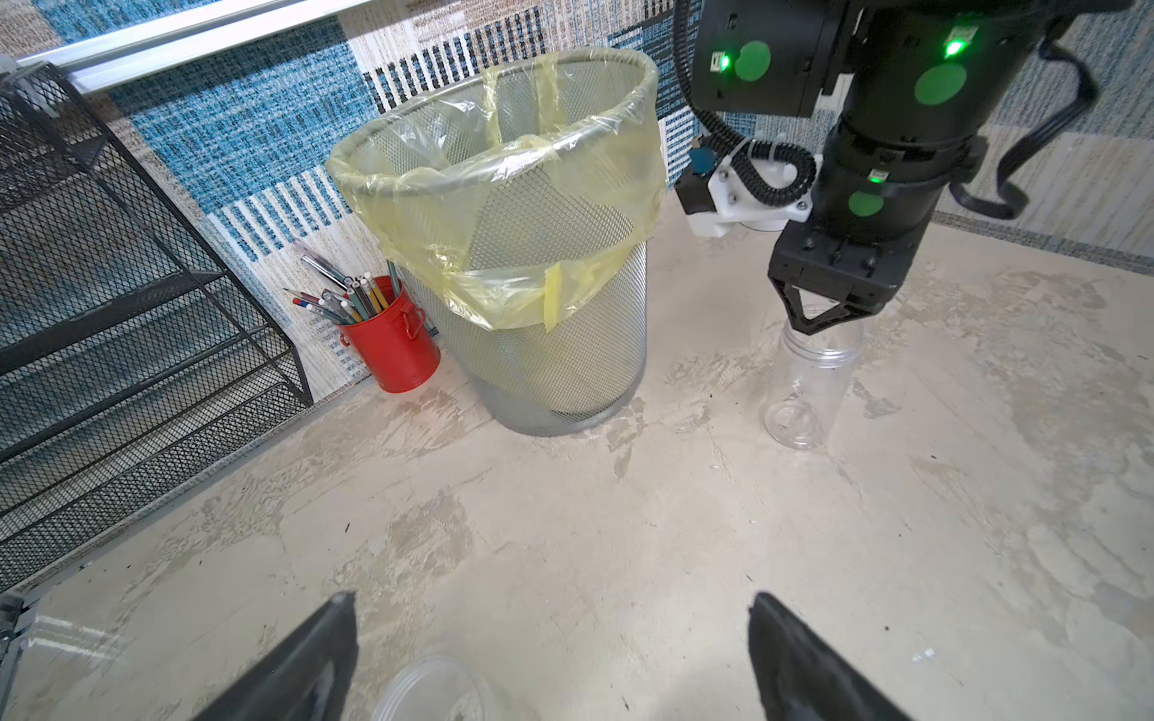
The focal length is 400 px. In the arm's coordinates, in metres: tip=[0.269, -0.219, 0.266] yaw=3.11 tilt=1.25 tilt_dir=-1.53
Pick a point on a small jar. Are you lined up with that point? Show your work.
Small jar: pixel (791, 416)
Going straight down, the gripper lands at: (642, 704)
Gap right in the picture ≈ 0.161 m
Gap up in the picture ≈ 0.180 m
Picture right, in the arm's axes = (cos(yaw), sin(yaw)) = (cos(3.11), sin(3.11)) = (-1.000, 0.032)
Picture up, in the arm's axes = (-sin(yaw), cos(yaw)) = (-0.032, -1.000)
Move = gap right × picture right + gap up × picture up = 0.161 × (-1.000, 0.032) + 0.180 × (-0.032, -1.000) = (-0.167, -0.175) m
New position = tip + move = (0.269, -0.219) + (-0.167, -0.175) = (0.102, -0.394) m
Distance to move = √((-0.167)² + (-0.175)²) = 0.242 m
Lined up (within 0.02 m)? 0.242 ≥ 0.02, so no
